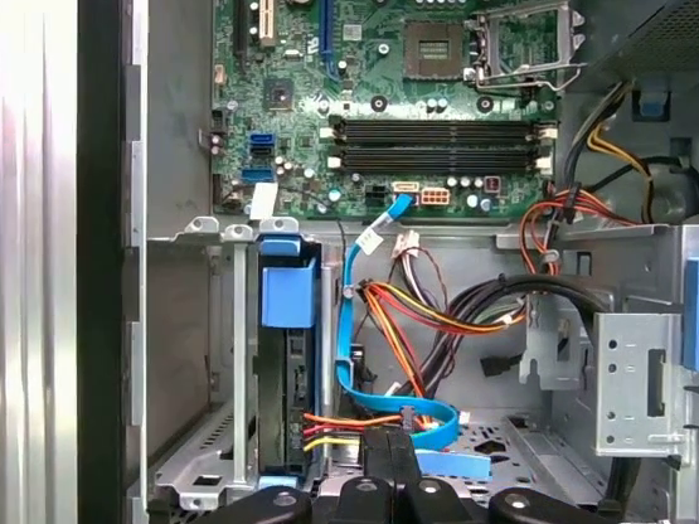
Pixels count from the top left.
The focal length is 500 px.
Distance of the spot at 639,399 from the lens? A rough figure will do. approx. 21 cm
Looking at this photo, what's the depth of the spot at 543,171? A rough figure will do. approx. 35 cm
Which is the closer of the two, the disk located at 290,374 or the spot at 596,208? the disk located at 290,374
